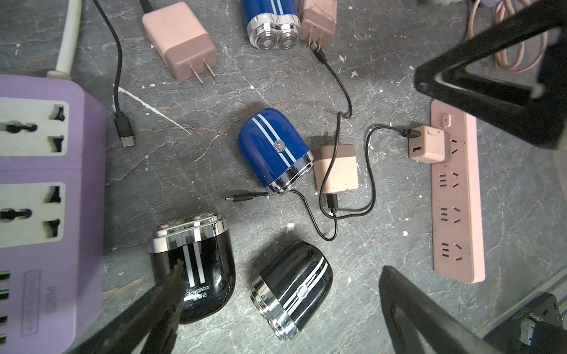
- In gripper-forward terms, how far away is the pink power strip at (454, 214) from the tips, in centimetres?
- 13.6 centimetres more.
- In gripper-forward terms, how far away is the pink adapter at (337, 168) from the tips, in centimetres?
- 11.7 centimetres more.
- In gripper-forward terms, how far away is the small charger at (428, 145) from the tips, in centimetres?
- 17.2 centimetres more.
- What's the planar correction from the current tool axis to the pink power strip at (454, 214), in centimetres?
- Shift 21.7 centimetres right and 7.3 centimetres down.
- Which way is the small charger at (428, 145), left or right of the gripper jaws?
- That's right.
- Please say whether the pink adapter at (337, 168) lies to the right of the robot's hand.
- Yes
